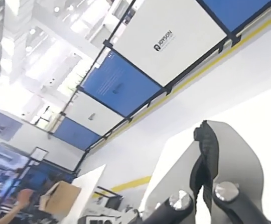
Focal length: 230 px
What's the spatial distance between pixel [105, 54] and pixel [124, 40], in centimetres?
Approximately 43.5 cm.

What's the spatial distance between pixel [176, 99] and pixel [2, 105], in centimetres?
Approximately 373.0 cm.

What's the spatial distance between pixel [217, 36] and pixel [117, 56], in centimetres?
Approximately 147.0 cm.

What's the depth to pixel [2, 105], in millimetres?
About 5585 mm from the camera.

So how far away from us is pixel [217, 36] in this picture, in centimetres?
Somewhere near 261.0 cm.

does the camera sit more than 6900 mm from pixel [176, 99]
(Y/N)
N

